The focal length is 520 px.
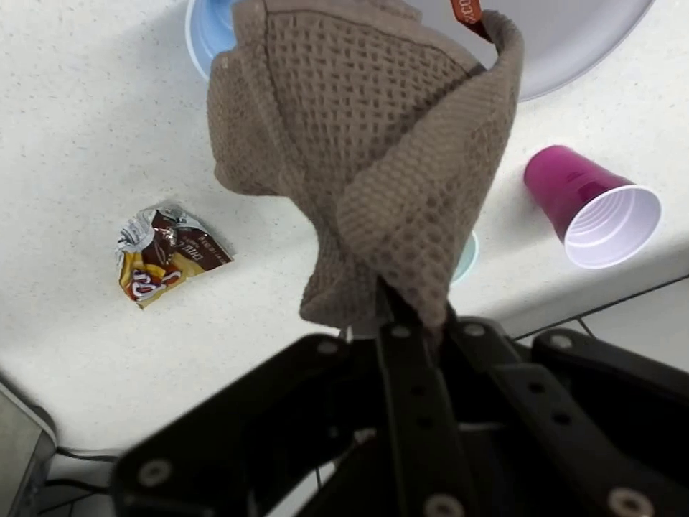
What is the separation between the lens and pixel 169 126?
475 mm

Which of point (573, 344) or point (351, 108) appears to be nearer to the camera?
point (573, 344)

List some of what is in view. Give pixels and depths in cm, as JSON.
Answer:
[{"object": "cloth", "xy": [365, 130], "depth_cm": 15.1}, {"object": "crumpled foil snack wrapper", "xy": [169, 250], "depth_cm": 50.0}]

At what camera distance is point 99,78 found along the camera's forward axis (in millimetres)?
438

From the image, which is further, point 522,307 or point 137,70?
point 522,307

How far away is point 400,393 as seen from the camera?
95 millimetres

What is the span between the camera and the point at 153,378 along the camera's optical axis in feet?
2.202

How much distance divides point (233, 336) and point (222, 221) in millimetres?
172

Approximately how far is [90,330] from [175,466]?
59.0 centimetres

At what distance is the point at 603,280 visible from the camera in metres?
0.709

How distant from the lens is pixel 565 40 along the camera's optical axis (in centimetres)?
49.4

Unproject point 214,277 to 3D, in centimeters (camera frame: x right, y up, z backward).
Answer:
(-14.9, -2.2, -59.0)

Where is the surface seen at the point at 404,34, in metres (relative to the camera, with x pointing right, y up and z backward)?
(0.017, 0.066, -0.154)

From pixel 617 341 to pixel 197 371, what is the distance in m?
0.551

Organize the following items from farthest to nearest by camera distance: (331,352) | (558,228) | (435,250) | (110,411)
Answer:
(110,411) → (558,228) → (435,250) → (331,352)

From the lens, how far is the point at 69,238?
0.525m

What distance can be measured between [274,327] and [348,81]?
52.9 cm

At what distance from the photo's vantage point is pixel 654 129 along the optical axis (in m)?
0.579
